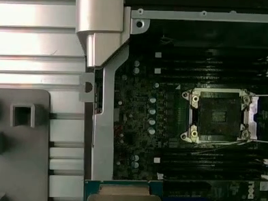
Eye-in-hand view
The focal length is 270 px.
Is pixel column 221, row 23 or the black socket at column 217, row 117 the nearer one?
Pixel column 221, row 23, it seems.

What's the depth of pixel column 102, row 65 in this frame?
It's 21.5 cm away.

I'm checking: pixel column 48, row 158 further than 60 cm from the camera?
no

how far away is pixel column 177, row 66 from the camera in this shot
It's roughly 36.9 cm from the lens.

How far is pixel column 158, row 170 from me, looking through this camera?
Somewhere near 36.1 cm.

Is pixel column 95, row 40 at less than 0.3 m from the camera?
yes

